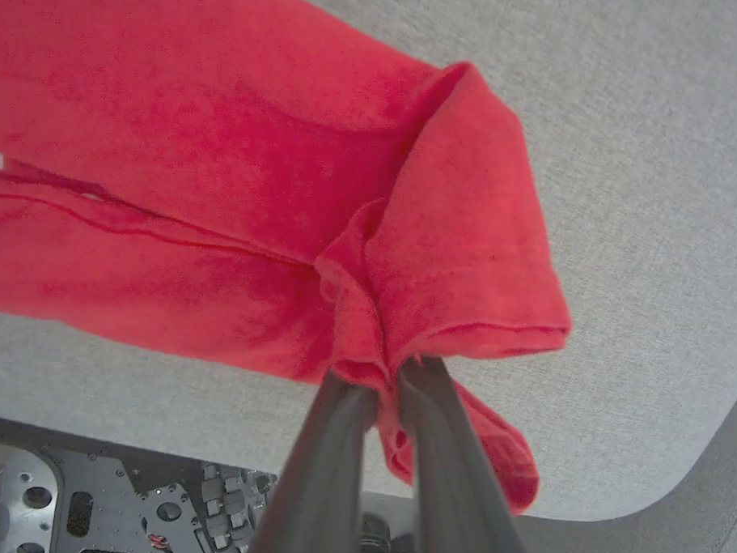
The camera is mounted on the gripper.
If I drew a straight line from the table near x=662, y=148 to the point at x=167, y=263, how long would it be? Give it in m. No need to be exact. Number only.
0.24
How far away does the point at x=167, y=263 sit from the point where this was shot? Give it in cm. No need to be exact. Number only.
16
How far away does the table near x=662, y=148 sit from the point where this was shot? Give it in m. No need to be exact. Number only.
0.20
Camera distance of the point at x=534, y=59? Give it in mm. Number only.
170
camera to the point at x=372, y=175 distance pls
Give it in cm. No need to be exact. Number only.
16
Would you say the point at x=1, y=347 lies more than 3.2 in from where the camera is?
yep
